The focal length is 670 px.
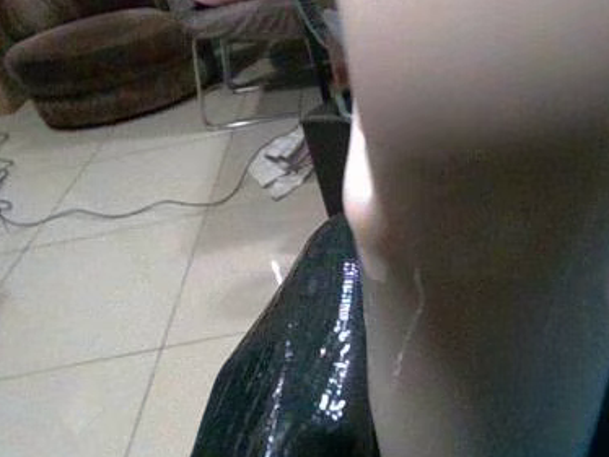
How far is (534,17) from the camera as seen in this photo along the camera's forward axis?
0.048 meters

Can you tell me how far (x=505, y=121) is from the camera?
0.050 m

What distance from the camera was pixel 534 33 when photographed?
0.157ft

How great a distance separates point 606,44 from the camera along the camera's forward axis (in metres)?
0.047

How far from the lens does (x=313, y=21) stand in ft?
4.476

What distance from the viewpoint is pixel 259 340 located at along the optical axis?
0.069 meters

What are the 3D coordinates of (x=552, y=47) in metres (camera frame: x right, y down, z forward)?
(0.019, -0.014, 0.048)

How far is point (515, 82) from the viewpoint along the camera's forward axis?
49mm

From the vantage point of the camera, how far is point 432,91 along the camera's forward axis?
0.052 meters

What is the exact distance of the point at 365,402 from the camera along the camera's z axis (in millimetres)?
60
